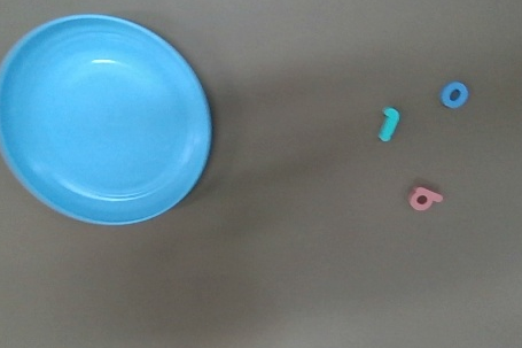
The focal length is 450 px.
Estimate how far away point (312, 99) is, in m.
0.43
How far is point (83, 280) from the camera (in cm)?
50.4
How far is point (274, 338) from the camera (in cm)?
54.6
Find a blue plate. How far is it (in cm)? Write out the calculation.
Pixel: (102, 116)
Opposite edges: (100, 15), (100, 223)
Span in pixels = 223 - 15 = 208 px
Physical span ≈ 19.6 cm
Depth = focal length × physical span / span in pixels = 450 × 19.6 / 208 = 42.4 cm
